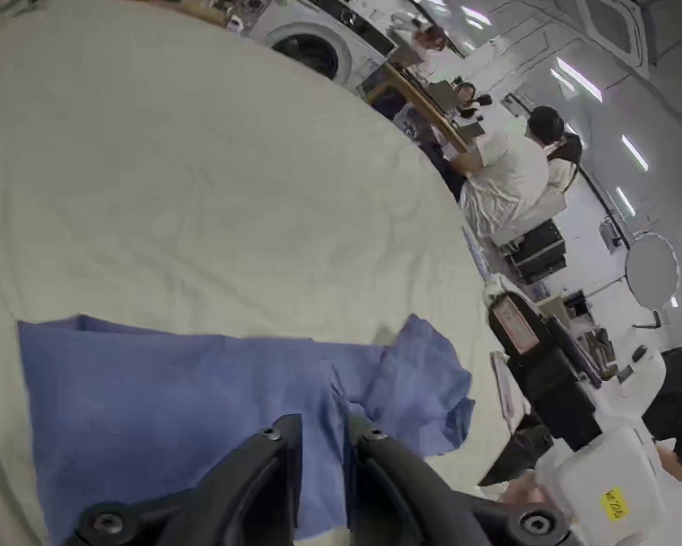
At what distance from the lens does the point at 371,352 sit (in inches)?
10.66

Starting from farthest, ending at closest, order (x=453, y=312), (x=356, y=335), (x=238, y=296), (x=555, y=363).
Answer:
(x=453, y=312) → (x=356, y=335) → (x=238, y=296) → (x=555, y=363)

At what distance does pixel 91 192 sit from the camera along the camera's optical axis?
14.9 cm

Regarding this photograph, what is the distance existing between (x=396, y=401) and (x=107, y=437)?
232mm

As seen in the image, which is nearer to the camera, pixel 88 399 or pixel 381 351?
pixel 88 399

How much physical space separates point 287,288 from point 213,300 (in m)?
0.073

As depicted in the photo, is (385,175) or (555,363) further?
(385,175)

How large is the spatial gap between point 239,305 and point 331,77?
134.3 cm

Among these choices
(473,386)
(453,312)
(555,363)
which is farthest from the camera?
(453,312)

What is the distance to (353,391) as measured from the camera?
225 millimetres

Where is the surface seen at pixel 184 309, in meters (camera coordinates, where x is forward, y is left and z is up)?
(0.170, 0.110, -0.024)

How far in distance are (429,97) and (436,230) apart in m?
1.119

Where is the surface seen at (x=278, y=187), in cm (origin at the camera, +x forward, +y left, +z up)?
(30.7, 7.2, 10.3)

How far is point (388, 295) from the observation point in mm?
359

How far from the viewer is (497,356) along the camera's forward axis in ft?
1.869

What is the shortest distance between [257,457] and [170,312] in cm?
13.5

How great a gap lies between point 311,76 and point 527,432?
1462mm

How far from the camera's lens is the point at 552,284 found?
5266 millimetres

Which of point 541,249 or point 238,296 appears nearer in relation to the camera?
point 238,296

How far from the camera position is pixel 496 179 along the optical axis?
1191mm

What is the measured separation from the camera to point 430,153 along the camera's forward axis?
127.8cm

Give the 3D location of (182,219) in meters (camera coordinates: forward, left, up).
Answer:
(0.201, 0.131, 0.047)

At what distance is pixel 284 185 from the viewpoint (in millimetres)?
317
